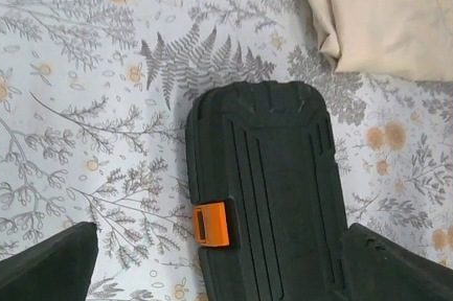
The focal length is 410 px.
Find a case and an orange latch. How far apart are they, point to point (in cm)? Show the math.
Case: at (264, 178), depth ≈ 35.4 cm
Orange latch: at (210, 228), depth ≈ 34.5 cm
Gap across the image ≈ 6.3 cm
Depth gap = 35.4 − 34.5 = 0.9 cm
Total distance = √(gap across the image² + depth gap²) = √(6.3² + 0.9²) = 6.4 cm
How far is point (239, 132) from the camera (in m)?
0.349
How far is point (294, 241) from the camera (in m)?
0.361
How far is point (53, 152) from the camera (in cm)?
33.8
